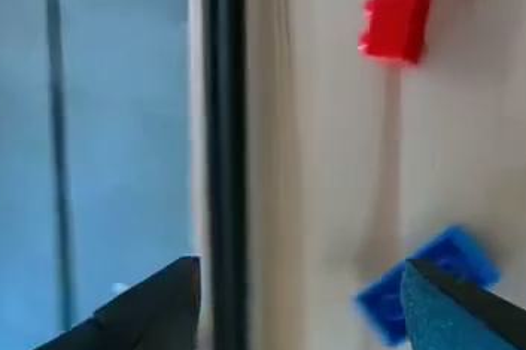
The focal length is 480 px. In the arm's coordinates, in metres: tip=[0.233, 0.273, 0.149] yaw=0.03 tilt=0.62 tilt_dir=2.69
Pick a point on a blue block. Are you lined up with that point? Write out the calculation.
Blue block: pixel (456, 252)
Spot straight below the gripper: (455, 215)
Offset right in the picture ≈ 0.005 m
Offset up in the picture ≈ -0.016 m
Picture right, in the arm's axes = (cos(yaw), sin(yaw)) = (cos(0.03), sin(0.03)) = (1.000, 0.030)
Picture up, in the arm's axes = (-sin(yaw), cos(yaw)) = (-0.030, 1.000)
Move = offset right × picture right + offset up × picture up = 0.005 × (1.000, 0.030) + (-0.016) × (-0.030, 1.000) = (0.005, -0.016) m
Target = tip + move = (0.233, 0.273) + (0.005, -0.016) = (0.238, 0.257) m
Distance to move = √(0.005² + (-0.016)²) = 0.017 m
Lined up (within 0.02 m)? 0.017 < 0.02, so yes
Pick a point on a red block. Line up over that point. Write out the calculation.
Red block: pixel (392, 42)
Spot straight below the gripper: (455, 215)
Offset right in the picture ≈ -0.024 m
Offset up in the picture ≈ 0.082 m
Picture right, in the arm's axes = (cos(yaw), sin(yaw)) = (cos(0.03), sin(0.03)) = (1.000, 0.030)
Picture up, in the arm's axes = (-sin(yaw), cos(yaw)) = (-0.030, 1.000)
Move = offset right × picture right + offset up × picture up = -0.024 × (1.000, 0.030) + 0.082 × (-0.030, 1.000) = (-0.026, 0.081) m
Target = tip + move = (0.233, 0.273) + (-0.026, 0.081) = (0.207, 0.354) m
Distance to move = √((-0.026)² + 0.081²) = 0.085 m
Lined up before moving (within 0.02 m)? 0.085 ≥ 0.02, so no
